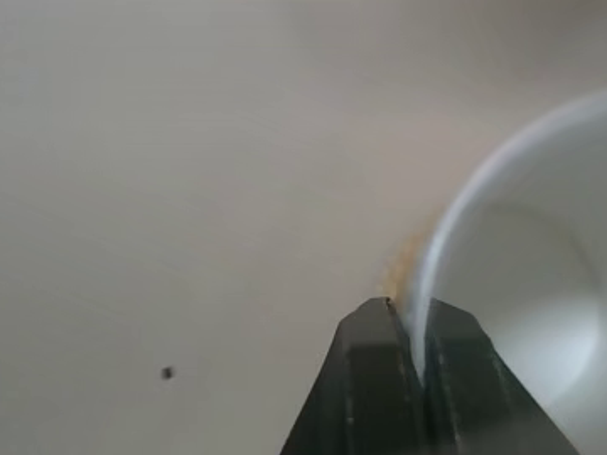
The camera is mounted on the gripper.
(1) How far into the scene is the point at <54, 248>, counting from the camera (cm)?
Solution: 15.6
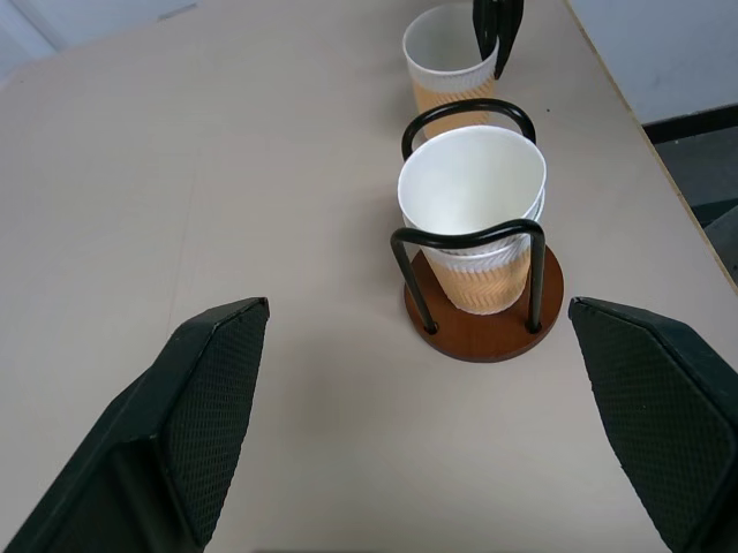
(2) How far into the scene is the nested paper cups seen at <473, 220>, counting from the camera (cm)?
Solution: 27.6
